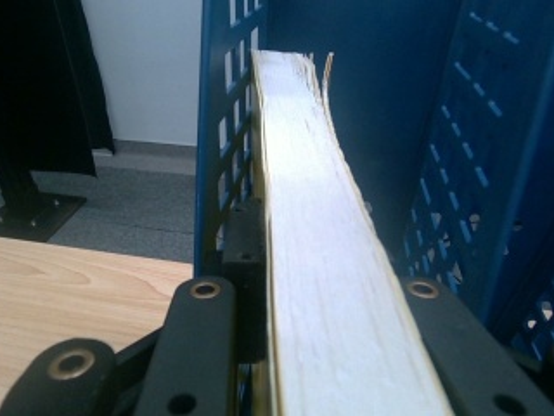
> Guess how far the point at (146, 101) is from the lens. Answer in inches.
I'd say 68.1 inches.
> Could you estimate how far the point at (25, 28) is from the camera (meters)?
It's 1.087 meters away.
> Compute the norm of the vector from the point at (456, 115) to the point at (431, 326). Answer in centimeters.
About 10.9 centimeters.
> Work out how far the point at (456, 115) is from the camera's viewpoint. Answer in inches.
Its depth is about 5.9 inches.
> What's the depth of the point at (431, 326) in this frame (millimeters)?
I'd estimate 67 millimeters.
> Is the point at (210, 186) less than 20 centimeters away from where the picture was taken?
yes
